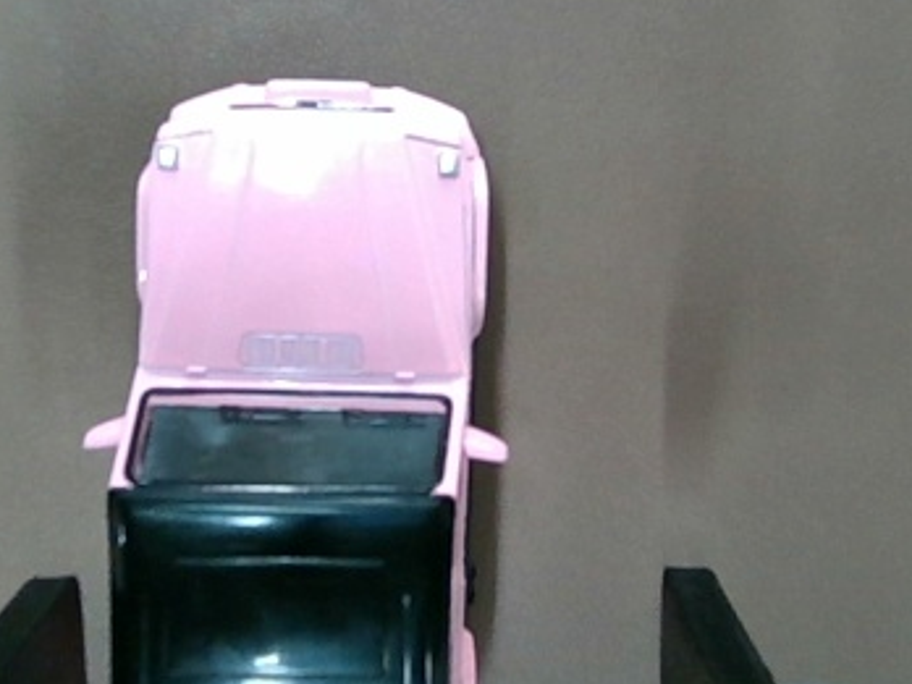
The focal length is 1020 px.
Quick sanity check: is the pink jeep toy closer than 4.5 inches to the end effector tips?
Answer:
yes
